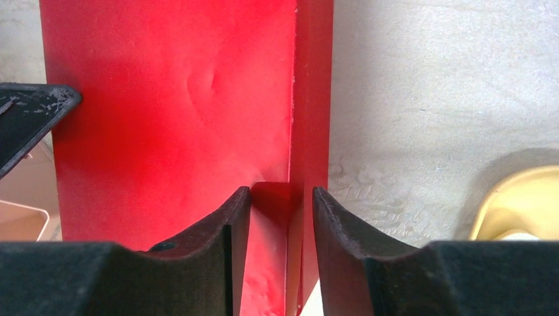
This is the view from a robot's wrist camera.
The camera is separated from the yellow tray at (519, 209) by 16.2 cm.
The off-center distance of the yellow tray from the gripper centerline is 13.6 cm right.
